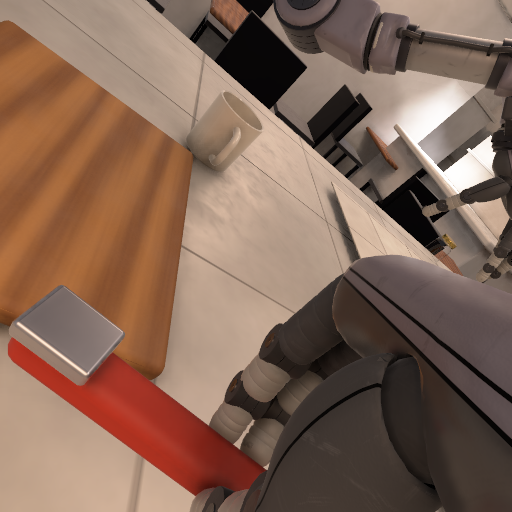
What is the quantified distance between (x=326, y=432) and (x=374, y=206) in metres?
1.33

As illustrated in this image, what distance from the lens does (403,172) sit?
401.0 centimetres

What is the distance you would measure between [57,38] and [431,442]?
2.158 ft

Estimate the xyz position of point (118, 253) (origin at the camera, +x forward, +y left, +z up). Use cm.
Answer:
(34.7, 11.7, 0.2)

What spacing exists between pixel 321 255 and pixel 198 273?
0.34 meters

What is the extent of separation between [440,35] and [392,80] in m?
4.29

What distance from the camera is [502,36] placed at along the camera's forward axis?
160.58 inches

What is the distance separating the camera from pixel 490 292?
0.256 feet

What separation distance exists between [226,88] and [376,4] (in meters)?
0.53

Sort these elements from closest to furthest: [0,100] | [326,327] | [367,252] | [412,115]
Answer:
[326,327], [0,100], [367,252], [412,115]

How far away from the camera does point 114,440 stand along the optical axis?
26.9 centimetres

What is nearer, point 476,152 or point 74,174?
point 74,174

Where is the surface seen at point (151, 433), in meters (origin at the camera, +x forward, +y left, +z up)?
(0.141, 0.036, -0.061)

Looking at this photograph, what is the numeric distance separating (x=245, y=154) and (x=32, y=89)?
0.43 meters

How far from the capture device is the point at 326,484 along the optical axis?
0.07 metres

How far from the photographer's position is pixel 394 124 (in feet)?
15.14

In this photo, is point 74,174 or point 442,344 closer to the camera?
point 442,344

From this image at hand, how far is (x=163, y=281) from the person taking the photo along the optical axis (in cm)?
36.4

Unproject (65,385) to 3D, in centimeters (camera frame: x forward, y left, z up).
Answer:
(13.8, 6.4, -4.4)

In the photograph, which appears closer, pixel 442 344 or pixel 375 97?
pixel 442 344

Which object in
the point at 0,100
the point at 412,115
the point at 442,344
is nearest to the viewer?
the point at 442,344

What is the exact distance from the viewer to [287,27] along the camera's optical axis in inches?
21.59

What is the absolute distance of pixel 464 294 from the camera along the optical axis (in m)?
0.08
